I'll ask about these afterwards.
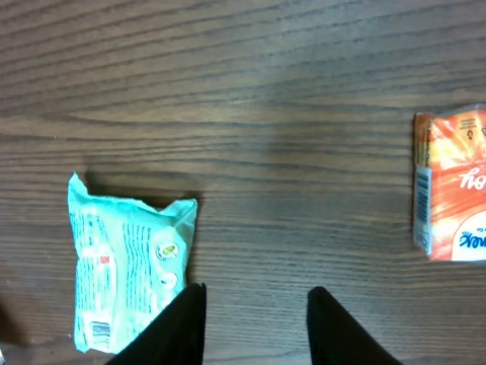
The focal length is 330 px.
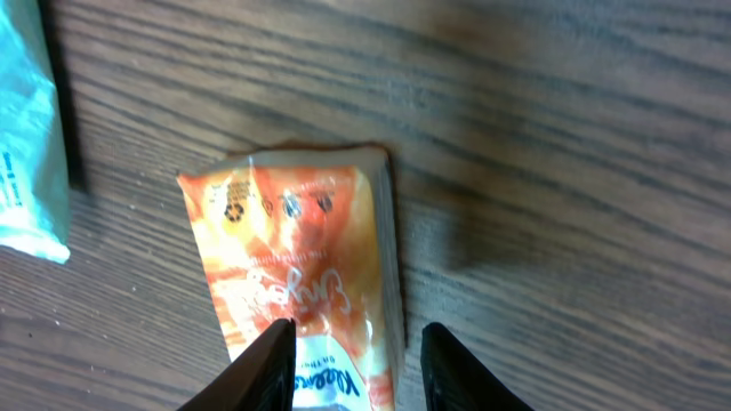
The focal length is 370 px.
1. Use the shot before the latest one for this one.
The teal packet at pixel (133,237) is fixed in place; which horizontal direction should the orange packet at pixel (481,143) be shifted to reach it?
left
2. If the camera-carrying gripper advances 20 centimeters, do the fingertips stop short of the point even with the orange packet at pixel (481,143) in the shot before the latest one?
no
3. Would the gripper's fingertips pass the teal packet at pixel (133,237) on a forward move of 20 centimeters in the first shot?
yes
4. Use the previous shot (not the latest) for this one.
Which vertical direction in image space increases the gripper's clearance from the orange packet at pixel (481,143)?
down
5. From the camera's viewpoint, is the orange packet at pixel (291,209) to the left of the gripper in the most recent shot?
yes
